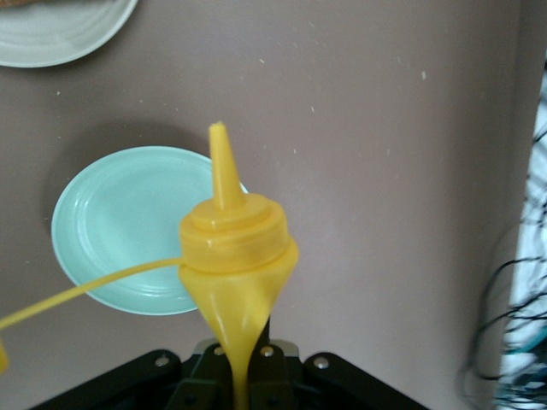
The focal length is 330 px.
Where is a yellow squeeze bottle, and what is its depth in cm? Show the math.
Location: (240, 252)
Edges: (183, 252), (284, 283)
Size in pixels = √((284 − 183)² + (283 − 252)²) = 106 px
Real size ≈ 3.8 cm
Distance from the camera = focal length × real size / size in pixels = 330 × 3.8 / 106 = 11.8 cm
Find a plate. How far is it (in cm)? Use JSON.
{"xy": [48, 33], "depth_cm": 25.2}
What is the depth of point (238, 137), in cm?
33.2
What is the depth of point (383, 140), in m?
0.37
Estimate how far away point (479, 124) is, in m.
0.39
